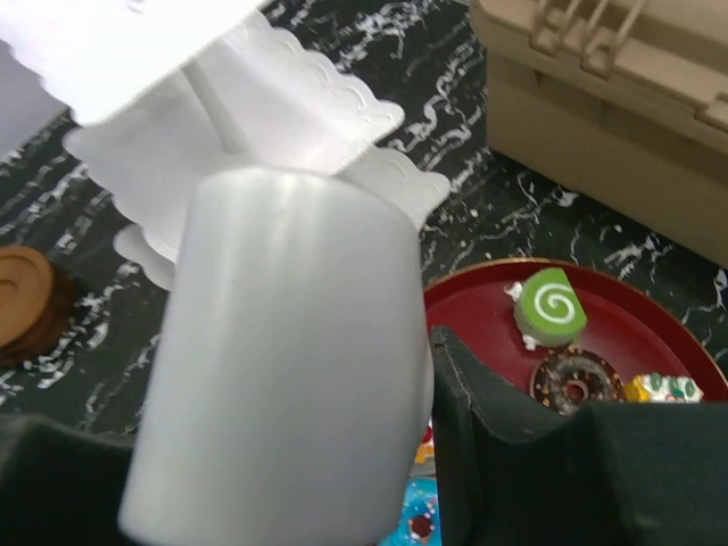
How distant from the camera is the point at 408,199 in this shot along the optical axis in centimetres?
48.2

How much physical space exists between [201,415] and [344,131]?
1.072 ft

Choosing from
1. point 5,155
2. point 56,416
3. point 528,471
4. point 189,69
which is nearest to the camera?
point 528,471

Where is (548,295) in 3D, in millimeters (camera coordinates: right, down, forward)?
(152, 18, 394)

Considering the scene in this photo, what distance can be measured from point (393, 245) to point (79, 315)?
0.50 m

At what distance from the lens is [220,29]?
24.7cm

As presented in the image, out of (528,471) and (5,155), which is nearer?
(528,471)

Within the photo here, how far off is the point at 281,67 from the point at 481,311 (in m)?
0.27

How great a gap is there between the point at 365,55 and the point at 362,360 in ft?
1.93

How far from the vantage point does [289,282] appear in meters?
0.08

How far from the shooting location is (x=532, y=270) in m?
0.42

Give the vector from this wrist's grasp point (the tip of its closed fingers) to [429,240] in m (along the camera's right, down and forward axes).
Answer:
(0.061, -0.051, 0.327)

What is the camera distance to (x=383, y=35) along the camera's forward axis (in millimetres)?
610

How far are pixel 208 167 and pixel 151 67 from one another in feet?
0.46

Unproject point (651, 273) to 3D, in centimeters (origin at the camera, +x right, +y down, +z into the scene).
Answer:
(25.9, 0.0, 42.5)

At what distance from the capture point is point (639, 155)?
1.214 feet

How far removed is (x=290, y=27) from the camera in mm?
641

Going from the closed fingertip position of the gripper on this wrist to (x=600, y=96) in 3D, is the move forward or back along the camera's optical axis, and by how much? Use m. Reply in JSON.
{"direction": "forward", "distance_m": 0.177}

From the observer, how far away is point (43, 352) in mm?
487

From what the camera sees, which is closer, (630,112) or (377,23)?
(630,112)

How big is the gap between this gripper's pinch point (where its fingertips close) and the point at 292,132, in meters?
0.27

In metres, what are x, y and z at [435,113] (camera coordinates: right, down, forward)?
(0.080, -0.177, 0.544)

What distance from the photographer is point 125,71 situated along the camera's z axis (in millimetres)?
246

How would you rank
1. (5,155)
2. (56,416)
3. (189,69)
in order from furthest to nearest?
1. (5,155)
2. (56,416)
3. (189,69)

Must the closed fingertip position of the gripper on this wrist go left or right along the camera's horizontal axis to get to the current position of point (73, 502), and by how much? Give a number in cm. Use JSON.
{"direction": "left", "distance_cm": 2.6}

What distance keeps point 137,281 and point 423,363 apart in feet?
1.54

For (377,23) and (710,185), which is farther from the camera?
(377,23)
